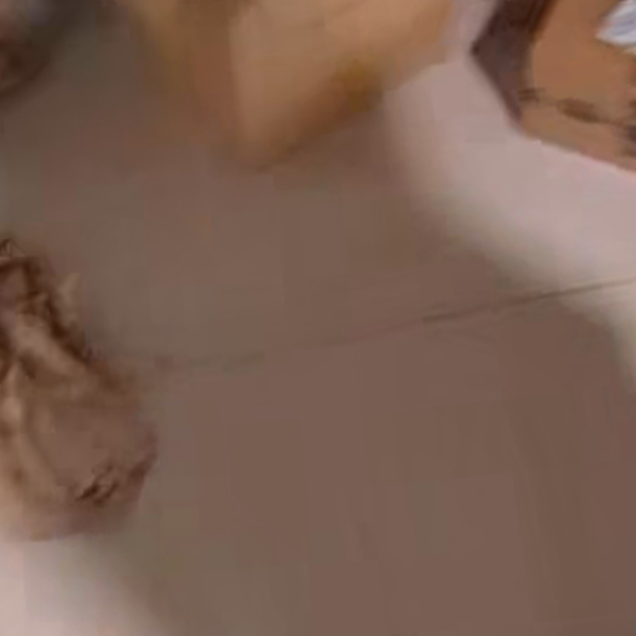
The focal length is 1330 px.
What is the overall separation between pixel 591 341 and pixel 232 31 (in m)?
0.513

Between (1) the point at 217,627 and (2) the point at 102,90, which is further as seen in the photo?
(2) the point at 102,90

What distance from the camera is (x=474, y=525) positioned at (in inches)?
53.40

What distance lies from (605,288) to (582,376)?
11.5cm

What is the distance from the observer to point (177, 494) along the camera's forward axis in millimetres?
1358

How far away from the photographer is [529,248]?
1522 millimetres

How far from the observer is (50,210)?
150.4 cm

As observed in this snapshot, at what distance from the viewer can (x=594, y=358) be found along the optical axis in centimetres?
145.5

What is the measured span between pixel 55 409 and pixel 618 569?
58.2 centimetres

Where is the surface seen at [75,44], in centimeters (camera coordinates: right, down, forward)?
(-29.7, -33.5, 159.2)

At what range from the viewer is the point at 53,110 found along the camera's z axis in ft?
5.113

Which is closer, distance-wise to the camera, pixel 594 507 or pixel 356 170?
pixel 594 507

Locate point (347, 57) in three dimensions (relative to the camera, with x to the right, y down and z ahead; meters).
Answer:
(0.034, -0.302, 1.527)

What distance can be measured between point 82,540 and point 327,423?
0.278 metres

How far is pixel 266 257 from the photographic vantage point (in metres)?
1.477

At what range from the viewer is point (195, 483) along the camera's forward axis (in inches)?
53.71

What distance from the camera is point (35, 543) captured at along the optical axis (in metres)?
1.337

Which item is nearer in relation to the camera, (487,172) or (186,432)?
(186,432)

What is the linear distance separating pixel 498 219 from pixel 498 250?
42mm

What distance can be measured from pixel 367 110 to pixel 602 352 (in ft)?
1.288

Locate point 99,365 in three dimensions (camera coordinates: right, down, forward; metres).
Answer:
(-0.233, 0.051, 1.410)
